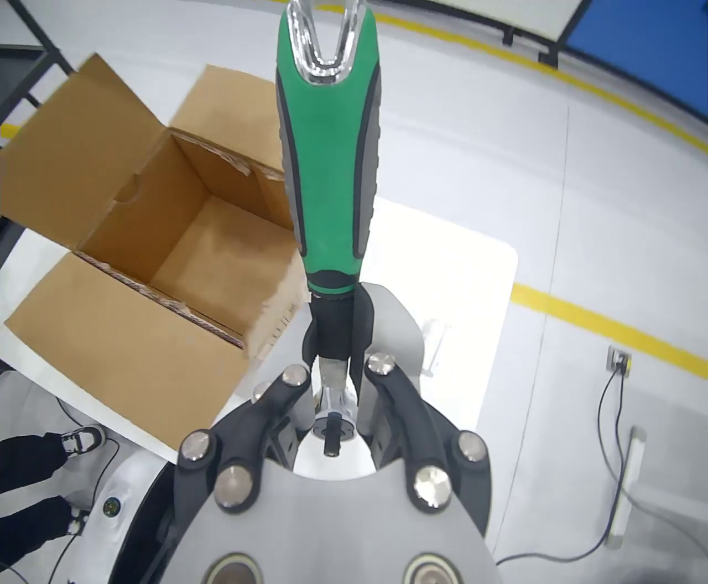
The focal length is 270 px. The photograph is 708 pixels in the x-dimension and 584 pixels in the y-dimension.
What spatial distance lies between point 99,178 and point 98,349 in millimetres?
234

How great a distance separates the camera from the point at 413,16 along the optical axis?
1.744 meters

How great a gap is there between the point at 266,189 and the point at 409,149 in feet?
4.137

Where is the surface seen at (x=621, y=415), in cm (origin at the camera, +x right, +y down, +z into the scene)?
(117.6, 53.4, 109.2)

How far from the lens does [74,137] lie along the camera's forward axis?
30.7 cm

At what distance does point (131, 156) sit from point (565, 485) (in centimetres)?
164.7

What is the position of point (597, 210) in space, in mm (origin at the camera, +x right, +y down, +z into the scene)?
(1327, -442, 1370)

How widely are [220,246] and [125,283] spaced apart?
0.202 metres

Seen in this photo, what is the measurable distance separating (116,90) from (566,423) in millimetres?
1650

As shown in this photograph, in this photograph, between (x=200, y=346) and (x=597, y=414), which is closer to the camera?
(x=200, y=346)

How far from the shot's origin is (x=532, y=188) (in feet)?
4.559

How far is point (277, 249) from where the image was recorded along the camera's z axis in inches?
20.42

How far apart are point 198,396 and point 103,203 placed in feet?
1.018

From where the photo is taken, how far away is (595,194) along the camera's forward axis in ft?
4.590

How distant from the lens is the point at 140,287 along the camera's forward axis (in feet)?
1.100

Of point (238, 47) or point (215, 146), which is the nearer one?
point (215, 146)

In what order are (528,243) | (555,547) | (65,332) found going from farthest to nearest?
(528,243)
(555,547)
(65,332)

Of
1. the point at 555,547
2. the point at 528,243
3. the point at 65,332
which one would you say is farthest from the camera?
the point at 528,243

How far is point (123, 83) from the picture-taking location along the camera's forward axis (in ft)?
1.077

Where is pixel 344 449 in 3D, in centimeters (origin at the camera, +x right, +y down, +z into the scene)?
(-1.1, 25.6, 43.2)

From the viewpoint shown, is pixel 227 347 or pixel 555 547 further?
pixel 555 547

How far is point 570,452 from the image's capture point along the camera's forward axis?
1.046 m

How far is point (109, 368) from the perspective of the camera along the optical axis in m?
0.290
